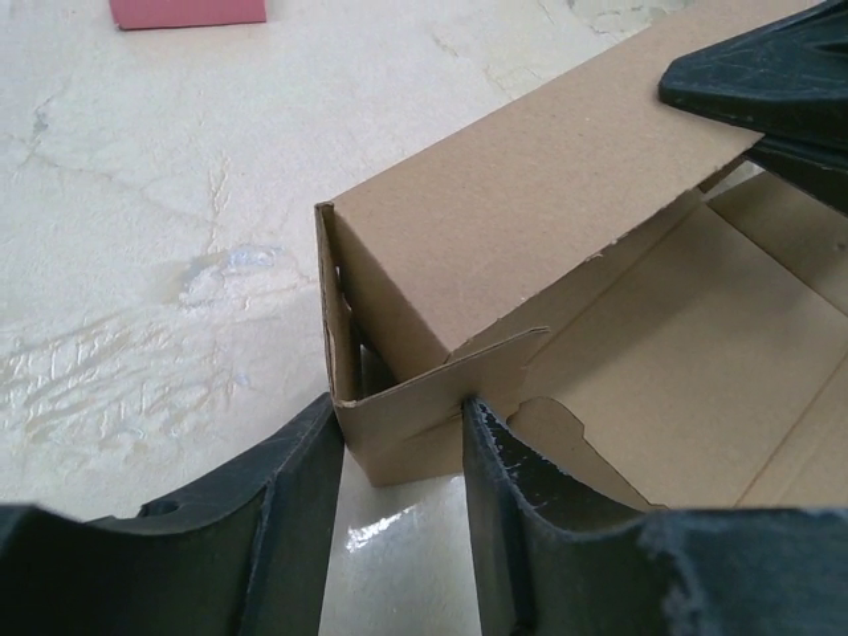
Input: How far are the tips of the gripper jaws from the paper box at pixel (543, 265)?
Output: roughly 0.058 m
